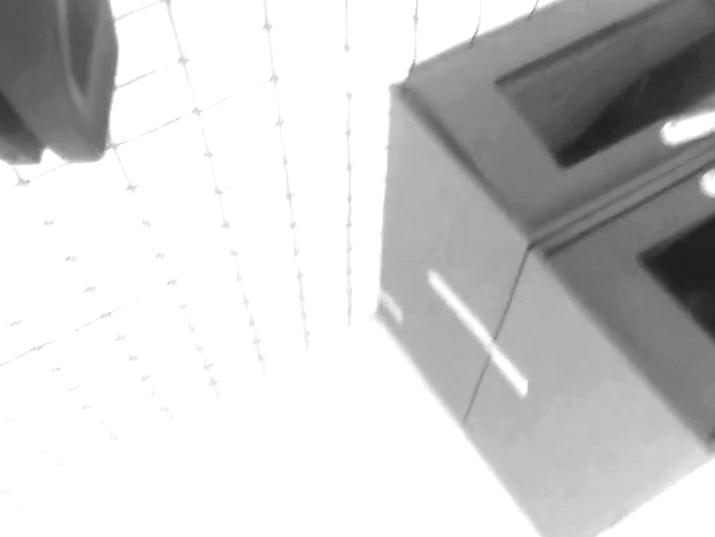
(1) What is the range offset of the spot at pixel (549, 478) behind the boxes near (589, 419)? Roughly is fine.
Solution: 0.12 m
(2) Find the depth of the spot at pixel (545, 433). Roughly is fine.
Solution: 0.58 m
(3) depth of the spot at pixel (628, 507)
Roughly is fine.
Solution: 0.53 m
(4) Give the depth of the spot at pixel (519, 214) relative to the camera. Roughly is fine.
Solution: 0.46 m
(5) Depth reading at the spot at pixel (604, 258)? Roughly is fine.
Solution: 0.45 m
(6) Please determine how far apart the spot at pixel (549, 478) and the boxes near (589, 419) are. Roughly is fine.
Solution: 0.14 m
